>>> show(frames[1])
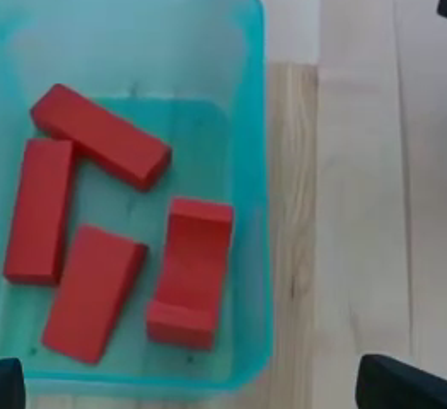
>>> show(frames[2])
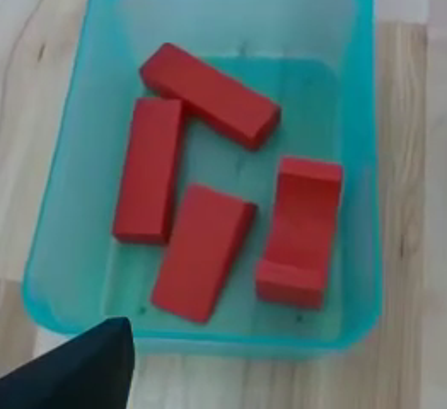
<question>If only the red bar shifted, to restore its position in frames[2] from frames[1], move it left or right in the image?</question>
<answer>right</answer>
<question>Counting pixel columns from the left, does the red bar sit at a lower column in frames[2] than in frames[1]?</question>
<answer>no</answer>
